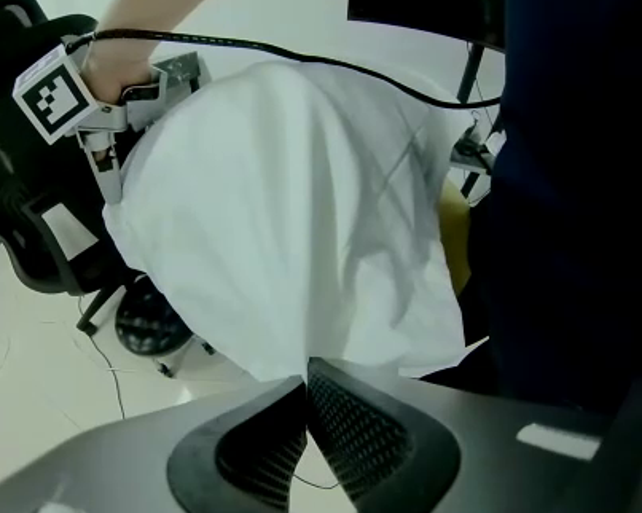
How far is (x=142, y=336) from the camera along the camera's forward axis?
0.672 m

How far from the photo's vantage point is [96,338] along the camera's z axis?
82.2 cm

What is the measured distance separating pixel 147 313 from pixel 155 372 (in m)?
0.289

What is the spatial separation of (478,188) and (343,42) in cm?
114.2

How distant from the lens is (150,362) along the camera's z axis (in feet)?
2.664

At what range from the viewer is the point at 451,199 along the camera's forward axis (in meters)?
0.415

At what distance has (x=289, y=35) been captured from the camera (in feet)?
2.946

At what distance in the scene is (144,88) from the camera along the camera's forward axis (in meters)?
0.203

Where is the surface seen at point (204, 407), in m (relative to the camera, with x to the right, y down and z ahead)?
(-0.041, 0.055, 0.073)

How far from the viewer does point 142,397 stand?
727 millimetres

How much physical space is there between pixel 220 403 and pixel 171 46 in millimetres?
1751

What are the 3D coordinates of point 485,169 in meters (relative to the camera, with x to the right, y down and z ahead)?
(0.592, -0.305, 0.748)

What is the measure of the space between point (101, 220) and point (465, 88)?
1300mm

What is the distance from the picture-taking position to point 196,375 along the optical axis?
2.683 ft

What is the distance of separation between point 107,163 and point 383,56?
1.217 metres

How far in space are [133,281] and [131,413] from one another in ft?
1.739

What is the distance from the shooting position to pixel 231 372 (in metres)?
0.845

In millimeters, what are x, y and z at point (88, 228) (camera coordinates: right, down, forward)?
(-610, -69, 471)
